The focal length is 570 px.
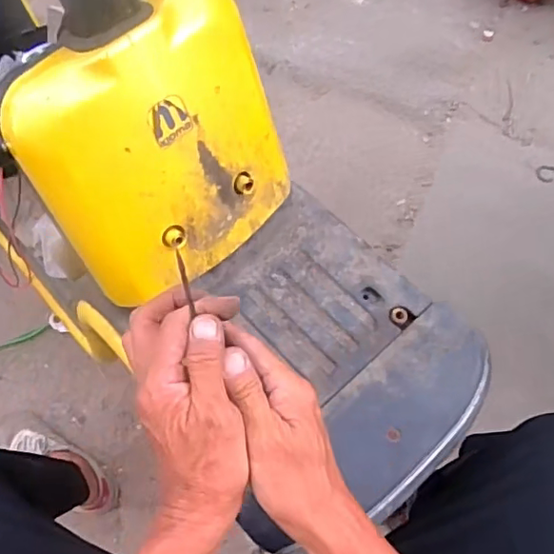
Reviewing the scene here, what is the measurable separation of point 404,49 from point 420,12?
4.64 inches

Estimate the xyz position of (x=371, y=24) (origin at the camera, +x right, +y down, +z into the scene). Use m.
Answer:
(0.235, -0.635, 1.471)

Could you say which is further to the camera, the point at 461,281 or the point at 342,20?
the point at 342,20

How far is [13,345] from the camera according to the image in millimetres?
1110

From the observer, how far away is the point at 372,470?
19.10 inches

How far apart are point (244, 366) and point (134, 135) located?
189 mm

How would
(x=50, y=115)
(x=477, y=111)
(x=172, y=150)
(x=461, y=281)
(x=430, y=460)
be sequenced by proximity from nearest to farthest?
(x=50, y=115)
(x=172, y=150)
(x=430, y=460)
(x=461, y=281)
(x=477, y=111)

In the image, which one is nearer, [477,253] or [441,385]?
[441,385]

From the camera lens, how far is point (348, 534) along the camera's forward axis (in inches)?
13.55

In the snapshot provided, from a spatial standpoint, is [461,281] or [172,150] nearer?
[172,150]

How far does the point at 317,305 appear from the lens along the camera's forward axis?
0.54 m

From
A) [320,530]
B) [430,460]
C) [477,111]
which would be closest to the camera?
[320,530]

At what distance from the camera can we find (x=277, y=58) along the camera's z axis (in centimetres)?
144.3

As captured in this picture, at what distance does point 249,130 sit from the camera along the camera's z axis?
49.2 cm

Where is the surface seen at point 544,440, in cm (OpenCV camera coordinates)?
(25.8, 15.9, 57.6)

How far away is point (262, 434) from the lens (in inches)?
13.74

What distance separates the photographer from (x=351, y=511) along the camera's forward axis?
0.35 m

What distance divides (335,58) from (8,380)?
106.8 cm

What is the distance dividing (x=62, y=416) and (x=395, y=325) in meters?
0.75

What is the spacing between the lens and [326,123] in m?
1.38

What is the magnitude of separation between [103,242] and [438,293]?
91.0cm

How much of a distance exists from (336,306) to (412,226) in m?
0.76

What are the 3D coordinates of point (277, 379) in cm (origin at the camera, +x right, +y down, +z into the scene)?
(0.0, 6.7, 37.5)
